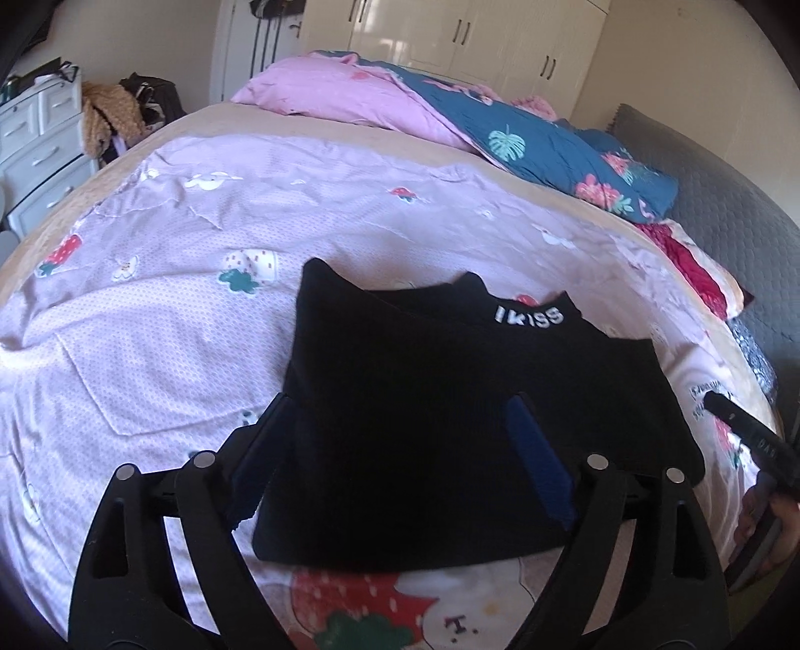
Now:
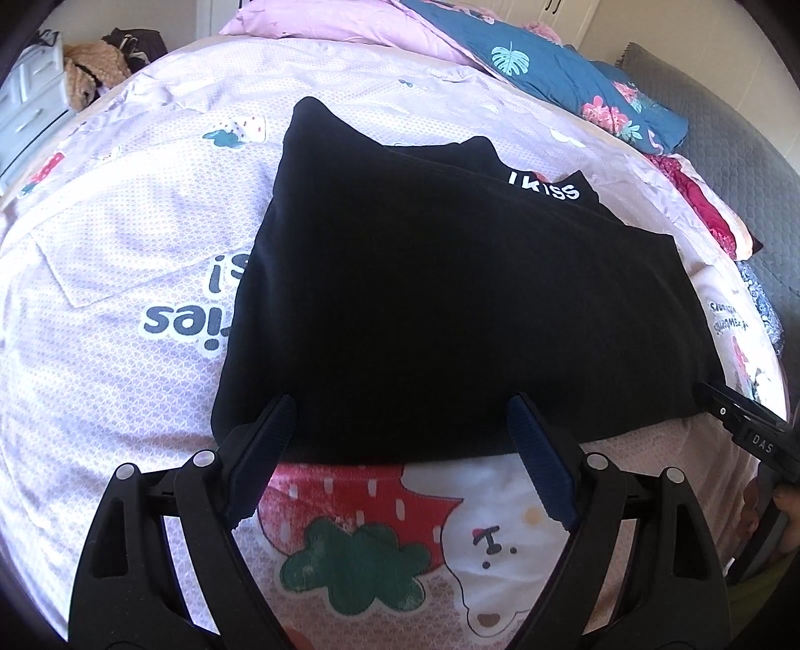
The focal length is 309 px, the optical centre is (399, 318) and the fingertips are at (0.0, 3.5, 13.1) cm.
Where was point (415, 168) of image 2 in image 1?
[411, 326]
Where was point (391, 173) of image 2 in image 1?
[392, 334]
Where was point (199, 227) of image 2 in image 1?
[225, 379]
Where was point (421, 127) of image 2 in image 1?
[420, 257]
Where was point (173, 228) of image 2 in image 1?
[202, 377]
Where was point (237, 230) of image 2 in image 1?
[259, 387]
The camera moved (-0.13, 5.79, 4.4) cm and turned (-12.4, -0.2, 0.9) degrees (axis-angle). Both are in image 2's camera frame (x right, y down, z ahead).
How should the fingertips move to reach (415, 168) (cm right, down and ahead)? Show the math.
Match in image 1: (411, 326)
Lens distortion: too large to triangulate
Estimated depth ≈ 17.4 cm
Right of the camera ≈ 1.0 cm
Down from the camera ≈ -9.3 cm
From the fingertips = (right, down, depth) - fingertips = (1.0, -9.3, 17.4) - (0.0, 3.5, 13.1) = (1.0, -12.8, 4.3) cm
If I closed now, would that point be between the fingertips? no
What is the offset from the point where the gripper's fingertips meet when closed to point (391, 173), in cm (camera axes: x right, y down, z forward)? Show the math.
Match in image 1: (392, 334)
Lens distortion: too large to triangulate
Estimated depth ≈ 16.4 cm
Right of the camera ≈ -0.5 cm
Down from the camera ≈ -8.4 cm
From the fingertips = (right, down, depth) - fingertips = (-0.5, -8.4, 16.4) - (0.0, 3.5, 13.1) = (-0.5, -11.9, 3.3) cm
If I closed now, would that point be between the fingertips? no
